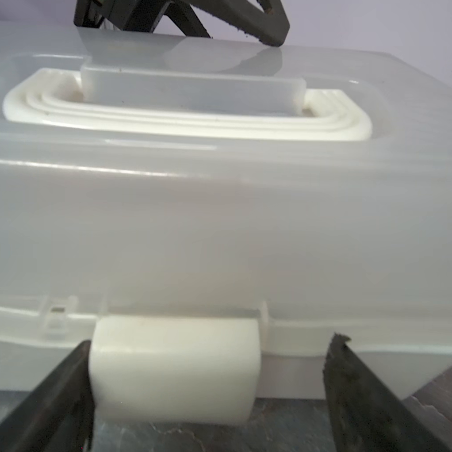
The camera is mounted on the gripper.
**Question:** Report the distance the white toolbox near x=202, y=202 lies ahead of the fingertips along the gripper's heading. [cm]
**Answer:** About 0.9 centimeters

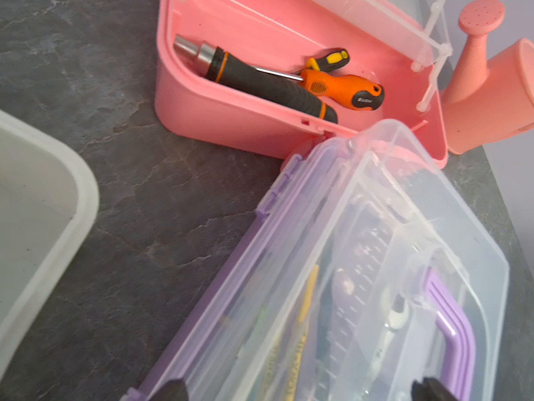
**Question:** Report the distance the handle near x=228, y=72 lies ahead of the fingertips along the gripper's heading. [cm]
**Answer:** About 20.4 centimeters

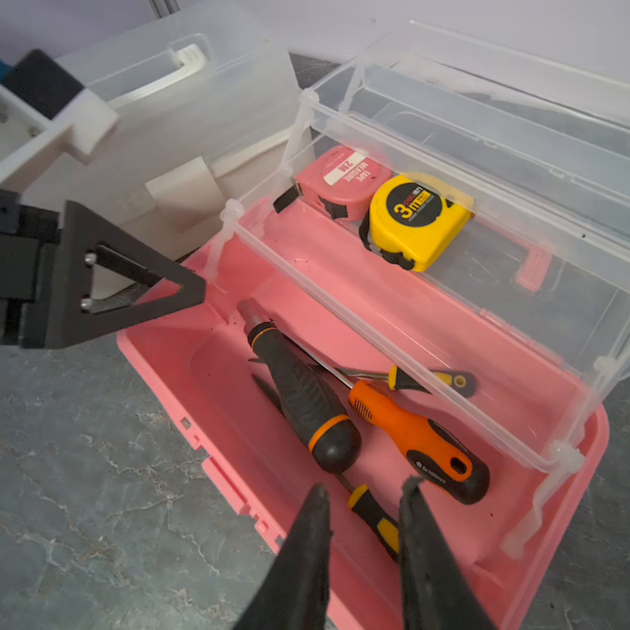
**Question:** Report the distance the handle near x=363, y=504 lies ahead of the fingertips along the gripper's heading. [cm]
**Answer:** About 8.7 centimeters

